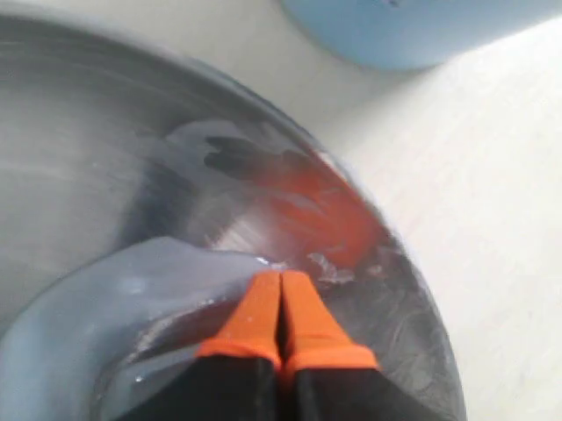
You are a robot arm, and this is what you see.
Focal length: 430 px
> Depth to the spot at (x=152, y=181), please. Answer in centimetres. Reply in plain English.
From the viewpoint of this photo, the spot at (x=152, y=181) is 12.0 centimetres away.
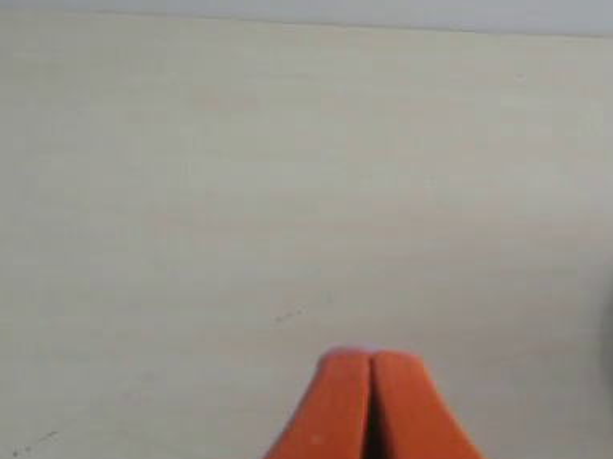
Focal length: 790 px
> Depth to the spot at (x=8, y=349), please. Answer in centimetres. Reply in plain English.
From the viewpoint of this photo, the spot at (x=8, y=349) is 36.0 centimetres away.
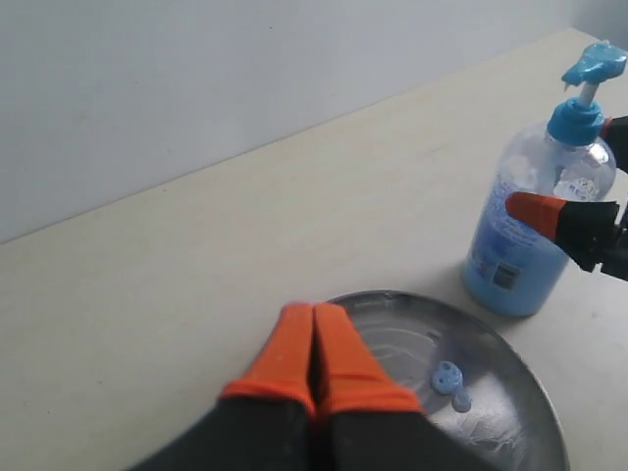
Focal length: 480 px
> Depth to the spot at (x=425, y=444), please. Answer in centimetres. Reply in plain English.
From the viewpoint of this photo, the spot at (x=425, y=444) is 6.6 centimetres away.
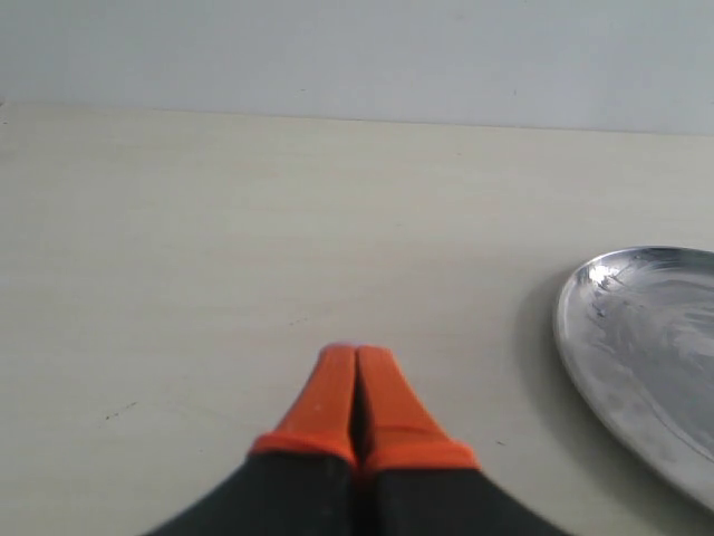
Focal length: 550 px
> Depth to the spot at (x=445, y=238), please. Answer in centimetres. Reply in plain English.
From the viewpoint of this photo, the spot at (x=445, y=238) is 46.7 centimetres away.
